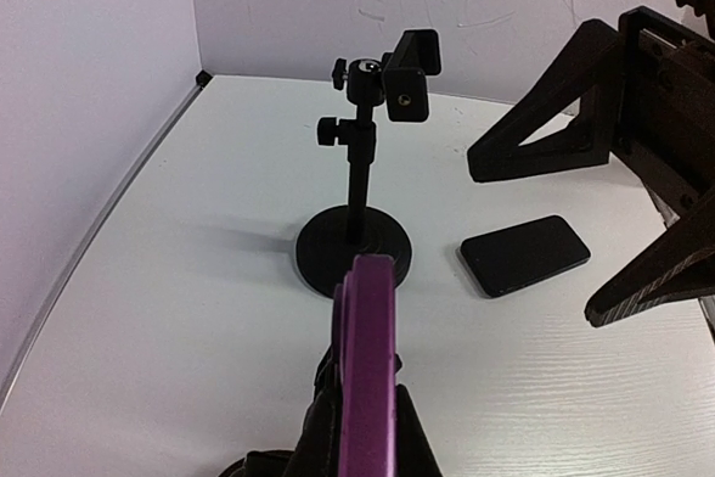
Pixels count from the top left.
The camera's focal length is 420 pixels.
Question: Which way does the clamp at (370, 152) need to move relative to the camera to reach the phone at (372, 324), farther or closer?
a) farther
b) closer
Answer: b

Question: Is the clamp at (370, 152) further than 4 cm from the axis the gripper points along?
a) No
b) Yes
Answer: a

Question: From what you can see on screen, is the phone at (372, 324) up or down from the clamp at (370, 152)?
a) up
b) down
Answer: b

